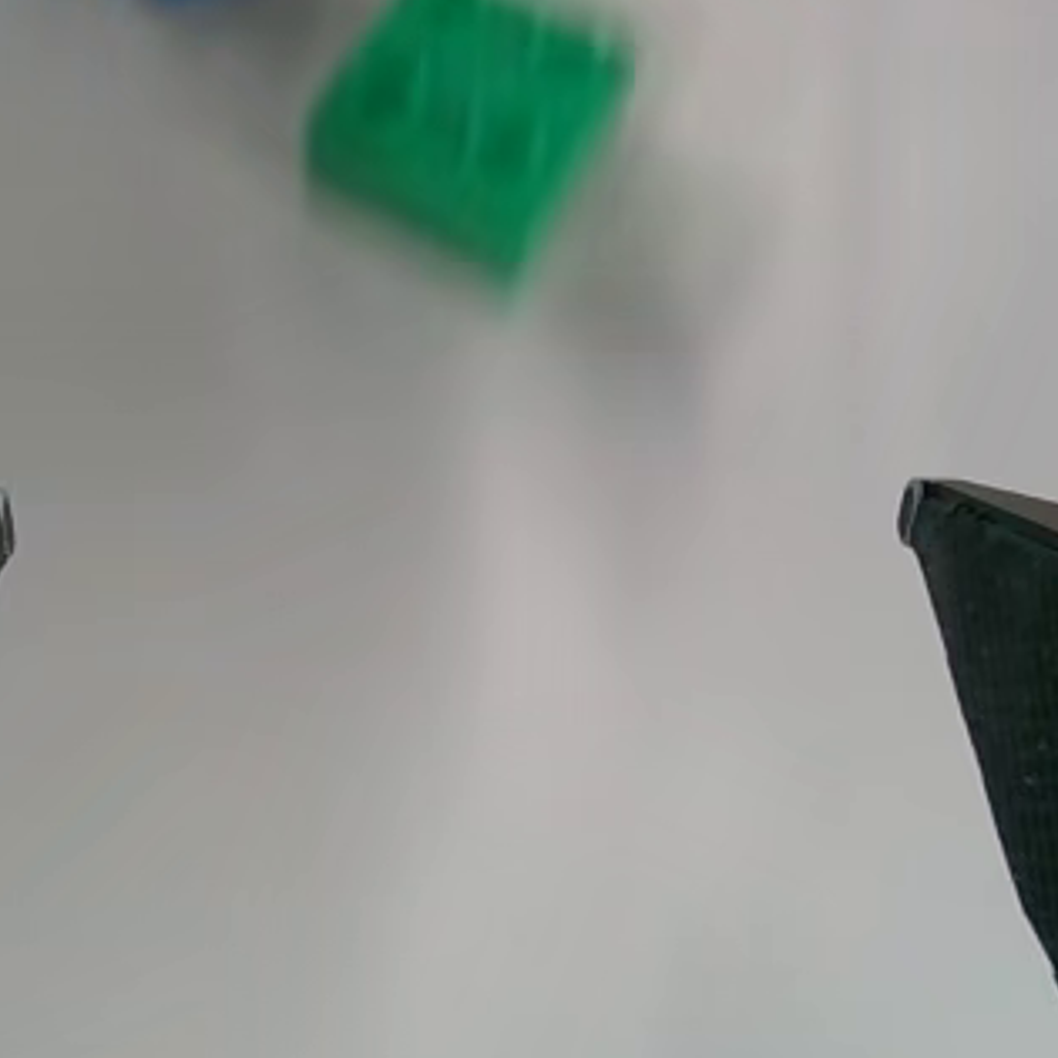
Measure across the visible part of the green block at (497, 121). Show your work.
True size: about 3.4 cm
Opposite edges: (357, 49), (587, 167)
Size in pixels = sqrt((587 - 357)^2 + (167 - 49)^2) = 259 px
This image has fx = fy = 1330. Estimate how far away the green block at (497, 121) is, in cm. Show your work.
Distance = focal length * true size / size in pixels = 1330 * 3.4 / 259 = 17.5 cm
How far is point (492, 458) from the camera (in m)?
0.172
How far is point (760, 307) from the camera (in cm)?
18.1
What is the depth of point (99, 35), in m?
0.193
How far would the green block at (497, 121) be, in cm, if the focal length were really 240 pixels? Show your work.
Distance = focal length * true size / size in pixels = 240 * 3.4 / 259 = 3.2 cm
